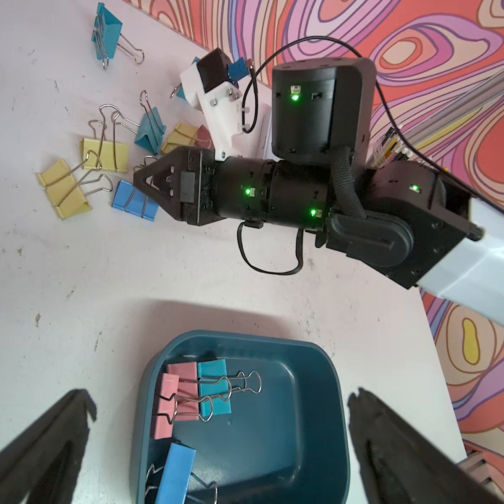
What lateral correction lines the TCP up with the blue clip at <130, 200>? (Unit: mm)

100 mm left

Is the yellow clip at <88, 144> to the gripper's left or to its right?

Left

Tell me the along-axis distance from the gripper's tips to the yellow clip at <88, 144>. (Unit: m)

0.268 m

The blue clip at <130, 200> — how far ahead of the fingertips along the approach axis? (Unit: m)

0.252 m

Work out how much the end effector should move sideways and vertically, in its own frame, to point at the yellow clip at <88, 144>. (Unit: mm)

143 mm left, then 42 mm up

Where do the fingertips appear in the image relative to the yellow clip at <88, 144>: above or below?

Below

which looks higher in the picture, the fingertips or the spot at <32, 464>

The fingertips

